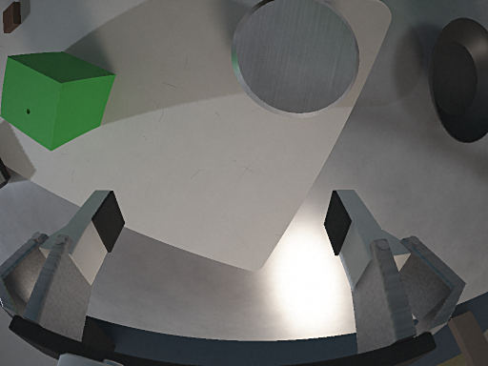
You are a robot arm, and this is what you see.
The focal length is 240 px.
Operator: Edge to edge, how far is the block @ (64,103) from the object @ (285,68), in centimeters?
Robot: 10 centimeters.
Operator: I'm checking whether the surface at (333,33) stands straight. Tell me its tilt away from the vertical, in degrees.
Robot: 90 deg.
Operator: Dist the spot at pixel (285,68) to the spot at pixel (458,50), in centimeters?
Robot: 18 centimeters.
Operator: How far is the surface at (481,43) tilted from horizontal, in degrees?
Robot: 52 deg.
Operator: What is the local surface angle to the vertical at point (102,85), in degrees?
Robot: 0 deg.
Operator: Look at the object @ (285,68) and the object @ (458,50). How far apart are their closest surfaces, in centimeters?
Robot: 7 centimeters.
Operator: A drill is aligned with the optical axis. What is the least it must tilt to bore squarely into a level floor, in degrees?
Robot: 27 deg.
